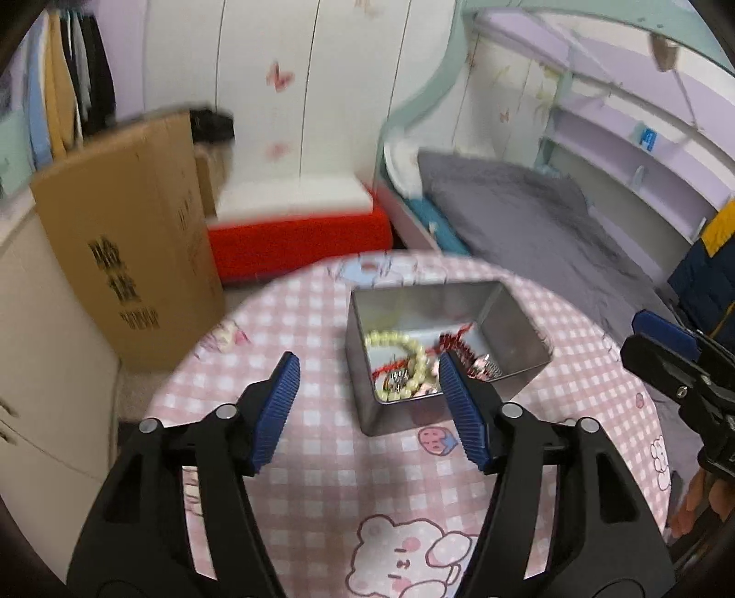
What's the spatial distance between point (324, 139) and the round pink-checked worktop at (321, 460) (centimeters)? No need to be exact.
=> 130 centimeters
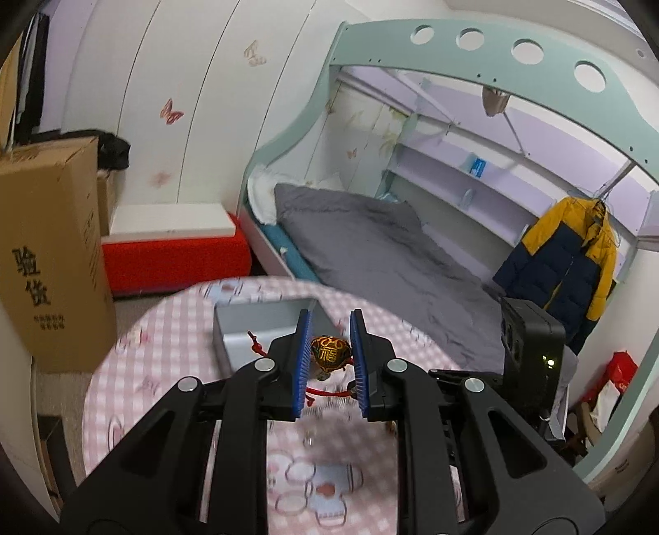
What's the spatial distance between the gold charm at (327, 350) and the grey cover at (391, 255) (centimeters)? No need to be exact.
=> 115 centimeters
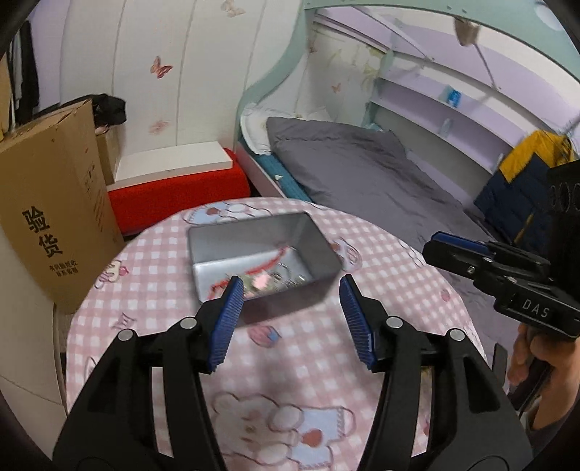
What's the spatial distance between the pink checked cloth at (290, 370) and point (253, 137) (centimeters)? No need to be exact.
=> 121 centimeters
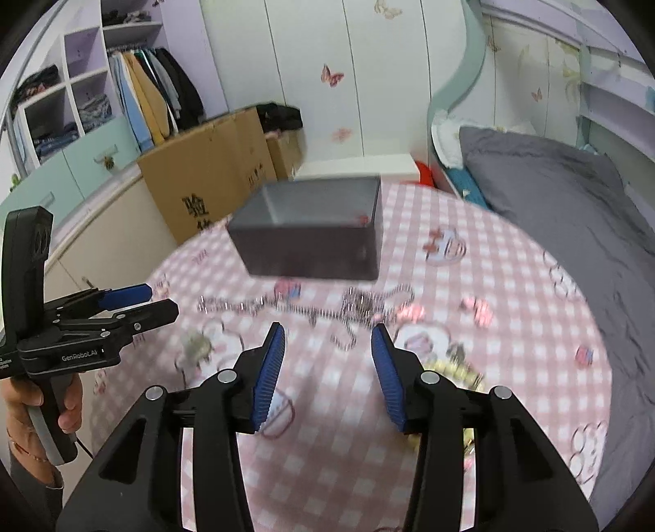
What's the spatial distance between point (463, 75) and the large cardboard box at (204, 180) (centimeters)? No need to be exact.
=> 134 centimeters
